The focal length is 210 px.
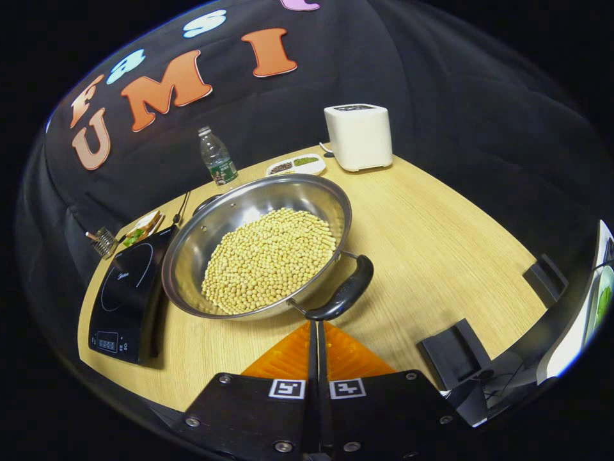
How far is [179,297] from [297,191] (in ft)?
0.748

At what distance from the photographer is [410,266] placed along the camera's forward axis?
0.685 ft

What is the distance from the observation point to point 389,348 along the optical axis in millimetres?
142

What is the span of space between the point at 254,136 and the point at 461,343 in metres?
0.835

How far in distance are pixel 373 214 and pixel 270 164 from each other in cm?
46.1

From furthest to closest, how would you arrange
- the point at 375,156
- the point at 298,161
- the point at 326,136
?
1. the point at 326,136
2. the point at 298,161
3. the point at 375,156

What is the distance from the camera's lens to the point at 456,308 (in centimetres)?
14.8

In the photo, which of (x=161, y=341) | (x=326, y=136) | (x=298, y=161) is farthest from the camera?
(x=326, y=136)

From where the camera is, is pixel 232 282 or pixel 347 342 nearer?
pixel 347 342

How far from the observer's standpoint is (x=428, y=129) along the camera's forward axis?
628mm

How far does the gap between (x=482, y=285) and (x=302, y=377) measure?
0.684 ft

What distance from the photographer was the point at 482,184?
0.517 m

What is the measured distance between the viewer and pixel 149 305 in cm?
20.4

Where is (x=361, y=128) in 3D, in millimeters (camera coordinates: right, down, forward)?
(106, -231, 352)

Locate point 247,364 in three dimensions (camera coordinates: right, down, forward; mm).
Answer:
(-63, 155, 162)

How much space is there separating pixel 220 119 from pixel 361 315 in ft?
2.602

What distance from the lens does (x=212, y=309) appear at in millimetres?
198

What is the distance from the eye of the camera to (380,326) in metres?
0.164

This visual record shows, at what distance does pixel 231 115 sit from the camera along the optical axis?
1.987ft

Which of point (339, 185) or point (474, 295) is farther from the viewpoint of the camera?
point (339, 185)

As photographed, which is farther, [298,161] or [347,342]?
[298,161]

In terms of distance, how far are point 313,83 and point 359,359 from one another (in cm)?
86.7

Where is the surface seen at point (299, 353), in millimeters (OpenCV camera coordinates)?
(-5, 79, 98)
